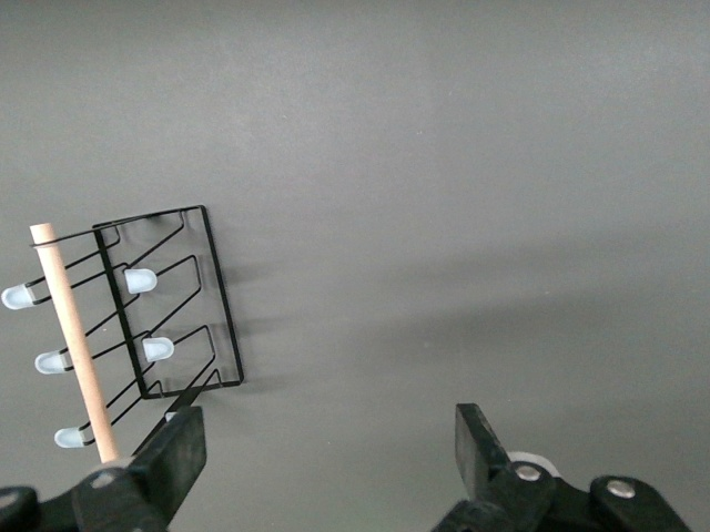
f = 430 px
Of the bases at (x=159, y=349) and the point at (x=504, y=389), the one nearer the lens is the bases at (x=159, y=349).
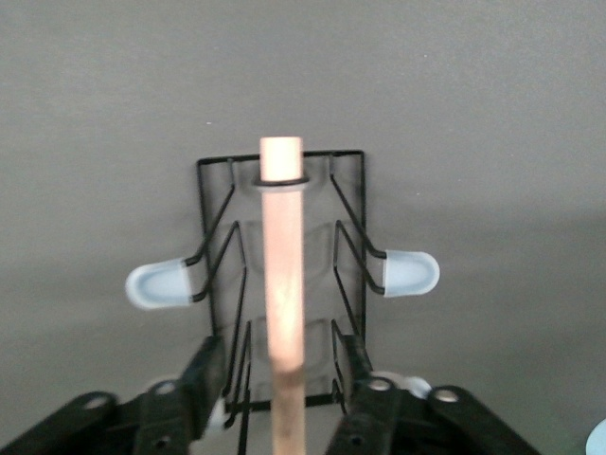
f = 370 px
Of the black rack at (x=360, y=191) and the point at (x=534, y=378), the one nearer the lens is the black rack at (x=360, y=191).
